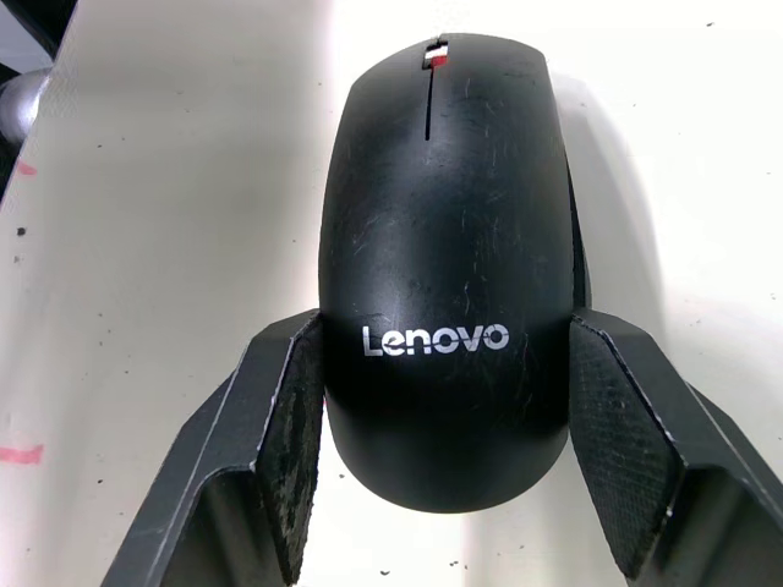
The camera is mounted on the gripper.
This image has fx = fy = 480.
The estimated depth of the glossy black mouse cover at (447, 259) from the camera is 3 in.
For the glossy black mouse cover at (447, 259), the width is 2 in.
